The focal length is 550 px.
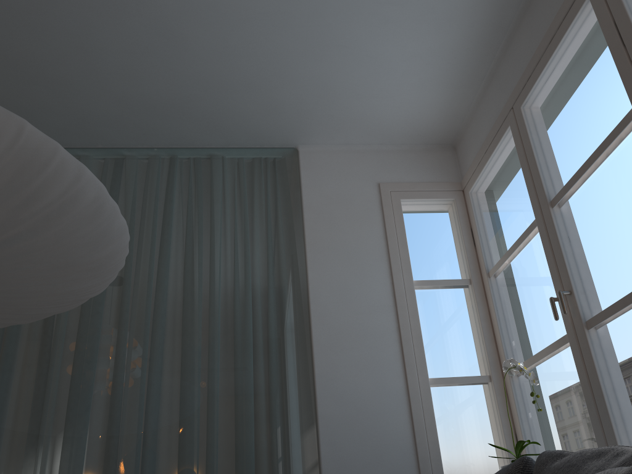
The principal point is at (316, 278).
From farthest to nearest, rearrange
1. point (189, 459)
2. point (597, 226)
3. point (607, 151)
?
point (597, 226) > point (607, 151) > point (189, 459)

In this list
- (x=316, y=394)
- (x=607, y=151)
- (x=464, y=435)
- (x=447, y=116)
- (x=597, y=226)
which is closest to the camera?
(x=316, y=394)

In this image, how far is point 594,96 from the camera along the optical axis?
940 inches

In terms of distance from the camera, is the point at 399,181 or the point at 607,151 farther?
the point at 607,151

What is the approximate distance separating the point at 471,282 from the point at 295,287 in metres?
0.95

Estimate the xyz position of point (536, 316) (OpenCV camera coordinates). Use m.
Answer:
(10.71, 1.89, 26.58)

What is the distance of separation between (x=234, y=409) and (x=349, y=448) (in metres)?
0.56

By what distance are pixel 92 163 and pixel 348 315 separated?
1650mm

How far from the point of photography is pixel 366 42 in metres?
2.54

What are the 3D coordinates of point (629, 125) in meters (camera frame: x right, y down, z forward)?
(9.46, -4.61, 16.49)

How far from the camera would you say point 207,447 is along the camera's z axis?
8.07 feet

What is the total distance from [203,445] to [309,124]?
1768 millimetres

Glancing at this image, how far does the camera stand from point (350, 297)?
283 cm

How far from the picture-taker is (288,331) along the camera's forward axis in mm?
2723

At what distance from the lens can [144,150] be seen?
10.2 ft

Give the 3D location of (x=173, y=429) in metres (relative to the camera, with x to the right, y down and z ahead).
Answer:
(-0.65, 0.69, 2.48)

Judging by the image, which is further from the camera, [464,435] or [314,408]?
[464,435]

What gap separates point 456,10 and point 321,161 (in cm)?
109

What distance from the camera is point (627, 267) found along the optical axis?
961 inches

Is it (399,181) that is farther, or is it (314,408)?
(399,181)

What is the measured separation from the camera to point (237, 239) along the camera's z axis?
2.92 metres

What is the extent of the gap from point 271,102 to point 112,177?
97 cm

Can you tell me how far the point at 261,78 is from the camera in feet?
8.84
